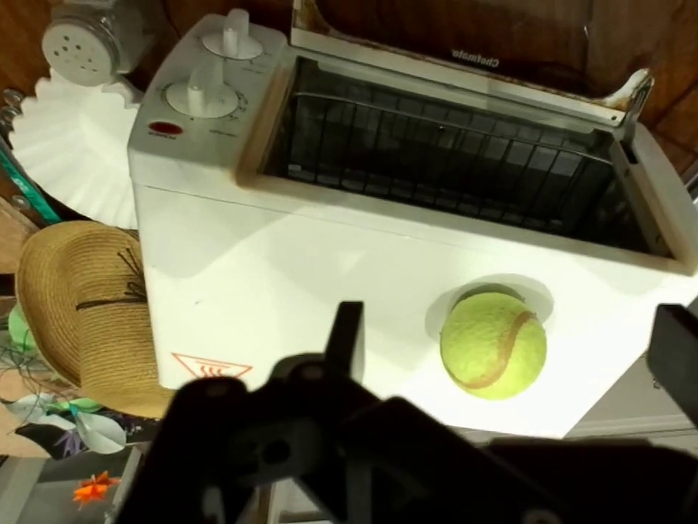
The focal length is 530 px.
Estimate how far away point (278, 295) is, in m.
0.333
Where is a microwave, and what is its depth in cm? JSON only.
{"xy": [248, 270], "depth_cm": 31.9}
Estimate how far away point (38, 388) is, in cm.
62.4
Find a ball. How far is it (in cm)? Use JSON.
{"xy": [493, 348], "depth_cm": 29.6}
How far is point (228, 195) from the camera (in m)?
0.284
